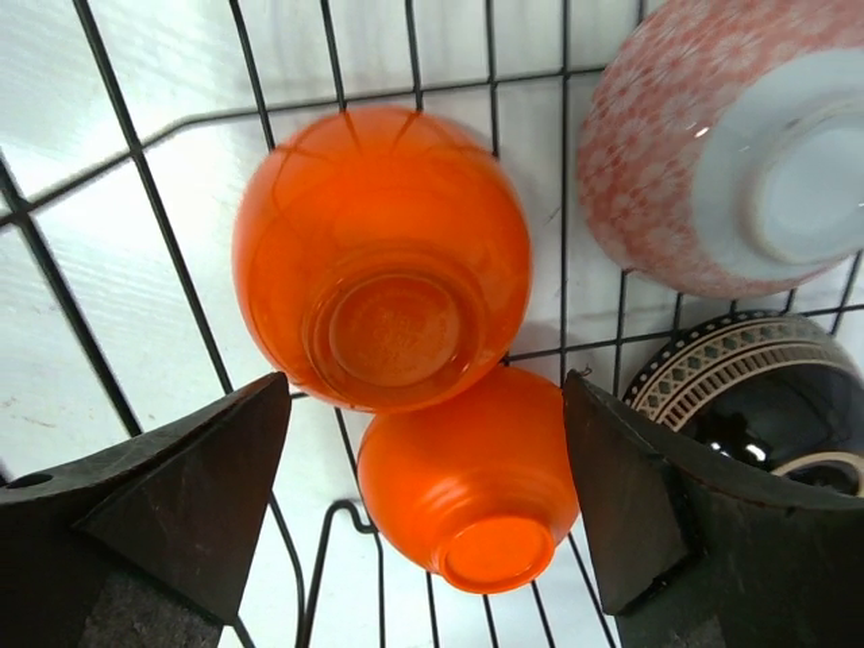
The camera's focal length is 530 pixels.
If the gripper stays where it is, which is closer to its fingertips, the rack at (22,212) or the plain orange bowl at (382,246)?
Answer:
the plain orange bowl
Okay, so there's the patterned bowl at (758,385). Is the plain orange bowl at (382,246) closer to the camera than that, or farther?
Answer:
closer
Which horizontal direction must the patterned bowl at (758,385) itself travel to be centred in the picture?
Answer:
left
